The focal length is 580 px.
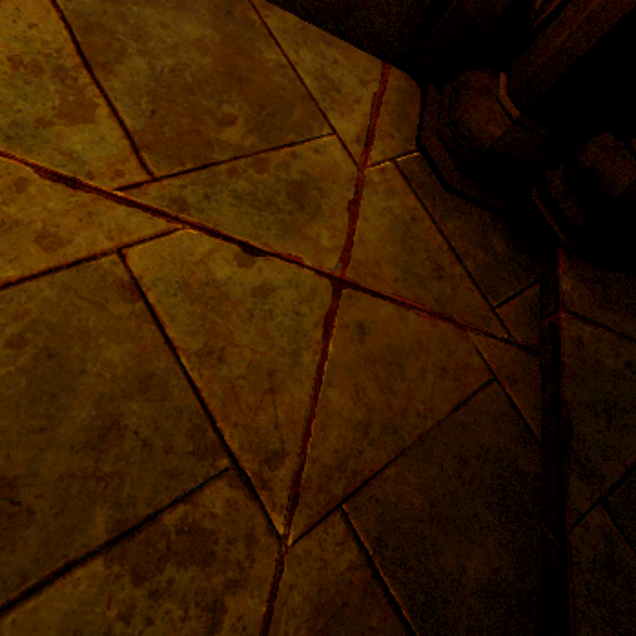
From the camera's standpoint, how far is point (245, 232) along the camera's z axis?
159cm

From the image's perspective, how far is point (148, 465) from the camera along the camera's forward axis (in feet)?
4.39

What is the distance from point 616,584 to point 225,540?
1.00m

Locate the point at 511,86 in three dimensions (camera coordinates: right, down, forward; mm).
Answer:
(625, -747, 1727)

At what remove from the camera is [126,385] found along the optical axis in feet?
4.50

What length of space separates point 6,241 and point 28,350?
25cm

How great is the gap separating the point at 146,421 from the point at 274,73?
111 cm

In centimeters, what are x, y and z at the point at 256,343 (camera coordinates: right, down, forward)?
(-14, 5, 150)

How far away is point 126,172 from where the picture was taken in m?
1.53

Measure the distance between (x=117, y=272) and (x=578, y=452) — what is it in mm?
1299

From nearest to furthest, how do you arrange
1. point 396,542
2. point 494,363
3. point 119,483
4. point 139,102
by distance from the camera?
point 119,483
point 396,542
point 139,102
point 494,363

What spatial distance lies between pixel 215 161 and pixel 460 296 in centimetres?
83

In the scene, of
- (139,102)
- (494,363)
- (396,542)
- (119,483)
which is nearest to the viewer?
(119,483)

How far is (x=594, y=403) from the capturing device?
171cm

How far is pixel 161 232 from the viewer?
4.95 ft

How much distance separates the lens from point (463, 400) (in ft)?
5.47

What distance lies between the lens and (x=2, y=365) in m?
1.30

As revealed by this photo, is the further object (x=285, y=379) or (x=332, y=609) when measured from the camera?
(x=285, y=379)

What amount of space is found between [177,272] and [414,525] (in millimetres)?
844

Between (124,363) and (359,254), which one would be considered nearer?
(124,363)

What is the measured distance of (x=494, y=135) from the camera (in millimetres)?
1772

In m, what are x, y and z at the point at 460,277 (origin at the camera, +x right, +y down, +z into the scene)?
(0.46, -0.13, 1.81)

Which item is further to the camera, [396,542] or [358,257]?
[358,257]
